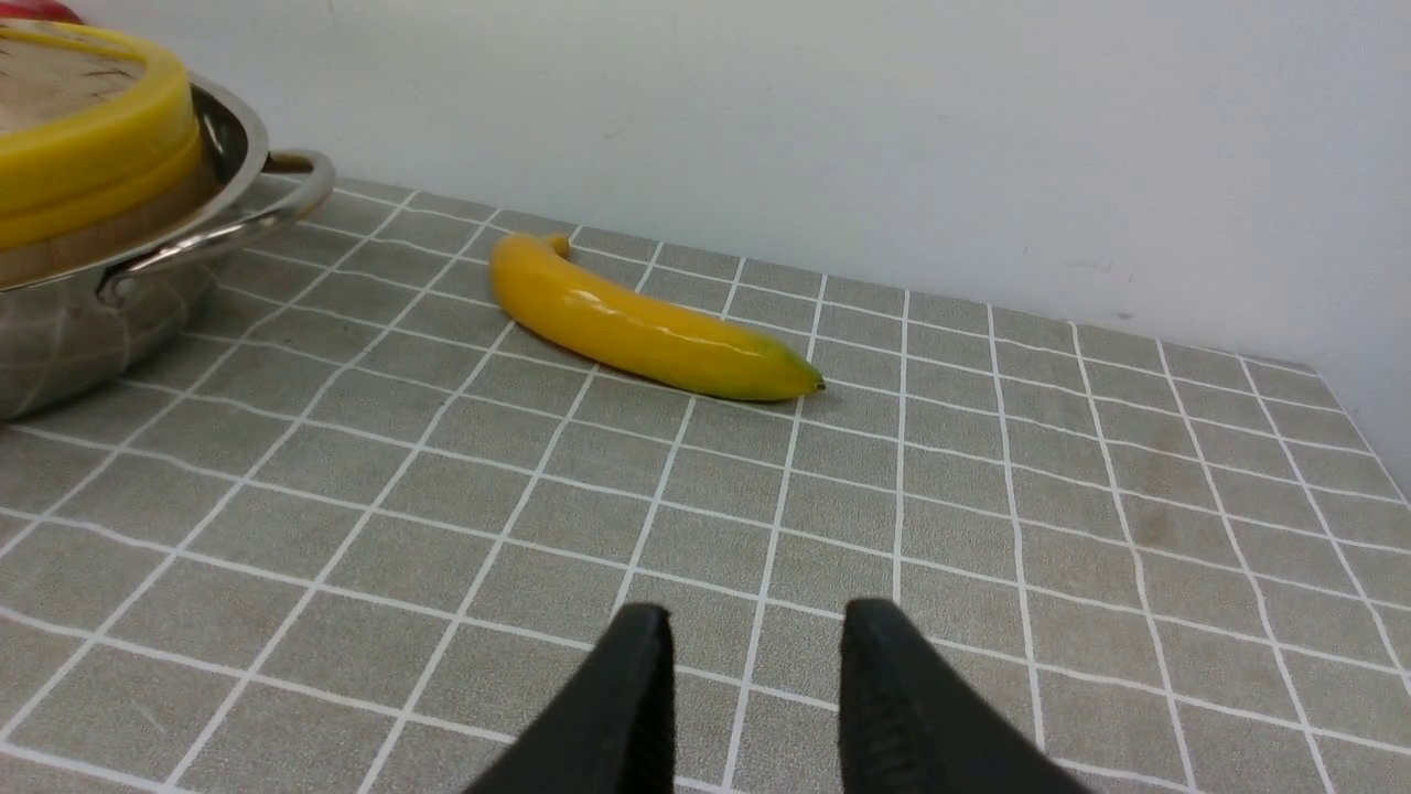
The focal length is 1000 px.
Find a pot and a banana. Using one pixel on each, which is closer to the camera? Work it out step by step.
Pot: at (66, 321), depth ~ 35.7 cm
Banana: at (650, 324), depth ~ 46.2 cm
Comparison: 35.7 < 46.2
Closer: pot
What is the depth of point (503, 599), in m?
0.348
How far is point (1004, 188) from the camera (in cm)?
56.4
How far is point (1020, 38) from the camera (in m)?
0.517
